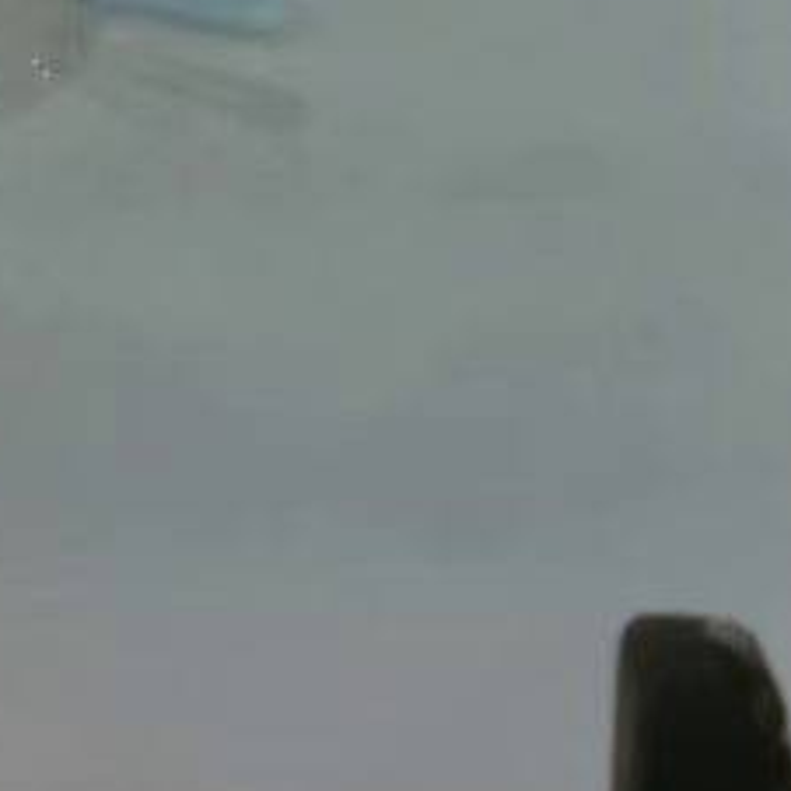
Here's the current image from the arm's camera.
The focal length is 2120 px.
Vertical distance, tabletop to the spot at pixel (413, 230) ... 0.0 cm
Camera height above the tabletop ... 45.8 cm
